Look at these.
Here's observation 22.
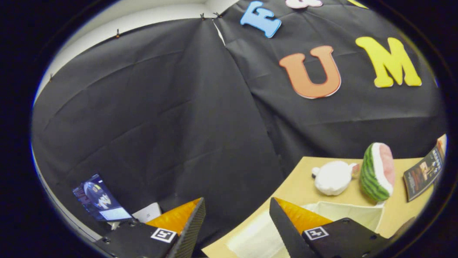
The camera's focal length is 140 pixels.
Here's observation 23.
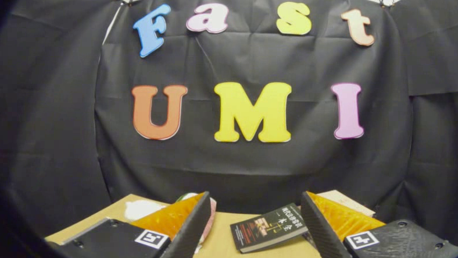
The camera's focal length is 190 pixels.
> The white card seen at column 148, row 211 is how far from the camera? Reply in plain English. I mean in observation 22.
I'd estimate 66.2 centimeters.
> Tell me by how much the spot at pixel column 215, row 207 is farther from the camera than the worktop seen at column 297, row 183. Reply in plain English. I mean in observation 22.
It's 24.9 centimeters farther away.
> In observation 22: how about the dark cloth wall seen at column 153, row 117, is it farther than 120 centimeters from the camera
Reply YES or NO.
NO.
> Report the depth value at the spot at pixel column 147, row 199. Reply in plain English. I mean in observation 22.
Roughly 68.3 centimeters.
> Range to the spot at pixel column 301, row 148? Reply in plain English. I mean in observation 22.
82.9 centimeters or so.
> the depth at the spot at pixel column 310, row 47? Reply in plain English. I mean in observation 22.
52.5 centimeters from the camera.
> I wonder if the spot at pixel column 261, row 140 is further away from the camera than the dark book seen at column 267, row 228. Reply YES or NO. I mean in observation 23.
YES.
